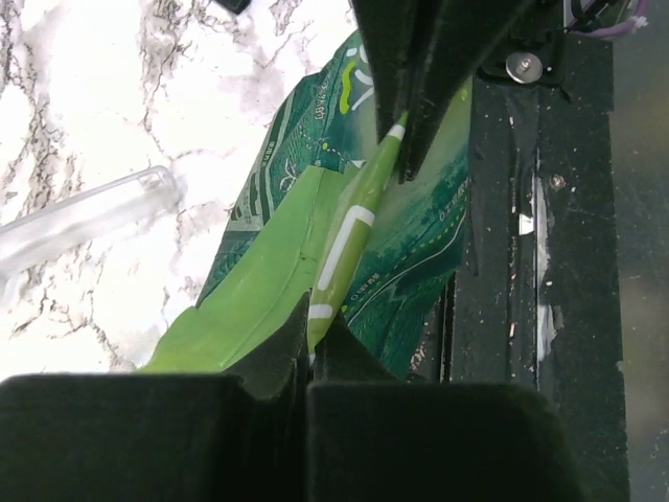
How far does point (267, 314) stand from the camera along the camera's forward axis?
6.11 inches

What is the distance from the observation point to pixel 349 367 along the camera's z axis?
85mm

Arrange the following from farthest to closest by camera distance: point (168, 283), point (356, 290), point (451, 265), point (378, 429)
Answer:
point (168, 283) > point (451, 265) > point (356, 290) > point (378, 429)

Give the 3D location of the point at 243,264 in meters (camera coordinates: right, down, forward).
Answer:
(-0.040, 0.003, 0.173)

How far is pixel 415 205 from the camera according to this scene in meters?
0.151

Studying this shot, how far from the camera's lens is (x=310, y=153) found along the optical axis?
0.174 metres

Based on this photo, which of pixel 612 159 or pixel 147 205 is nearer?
pixel 147 205

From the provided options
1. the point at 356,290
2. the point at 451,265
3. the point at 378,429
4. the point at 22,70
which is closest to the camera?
the point at 378,429

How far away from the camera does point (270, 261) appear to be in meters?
0.166

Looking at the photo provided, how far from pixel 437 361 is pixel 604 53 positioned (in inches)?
11.56

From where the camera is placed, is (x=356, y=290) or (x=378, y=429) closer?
(x=378, y=429)

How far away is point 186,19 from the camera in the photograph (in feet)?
1.045

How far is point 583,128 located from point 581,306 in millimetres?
144

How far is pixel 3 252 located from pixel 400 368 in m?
0.268

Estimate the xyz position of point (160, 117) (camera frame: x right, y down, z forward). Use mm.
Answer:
(-130, -102, 299)

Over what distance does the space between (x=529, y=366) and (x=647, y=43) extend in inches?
11.66

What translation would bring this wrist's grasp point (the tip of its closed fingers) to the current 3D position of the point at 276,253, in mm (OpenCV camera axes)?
(-18, -20, 16)

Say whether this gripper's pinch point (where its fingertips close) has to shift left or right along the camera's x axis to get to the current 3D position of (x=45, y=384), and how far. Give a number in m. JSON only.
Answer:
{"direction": "left", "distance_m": 0.018}

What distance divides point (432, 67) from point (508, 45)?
0.303 meters

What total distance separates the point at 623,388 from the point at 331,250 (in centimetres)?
28.6

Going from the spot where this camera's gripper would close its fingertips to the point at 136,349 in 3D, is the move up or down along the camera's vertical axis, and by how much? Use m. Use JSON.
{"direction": "down", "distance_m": 0.042}

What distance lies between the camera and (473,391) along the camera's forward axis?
3.3 centimetres

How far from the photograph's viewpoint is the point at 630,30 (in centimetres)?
34.6

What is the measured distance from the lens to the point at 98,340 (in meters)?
0.262

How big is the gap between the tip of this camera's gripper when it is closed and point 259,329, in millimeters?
25

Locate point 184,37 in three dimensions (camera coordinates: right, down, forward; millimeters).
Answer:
(-119, -170, 315)

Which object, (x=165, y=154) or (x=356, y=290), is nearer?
(x=356, y=290)
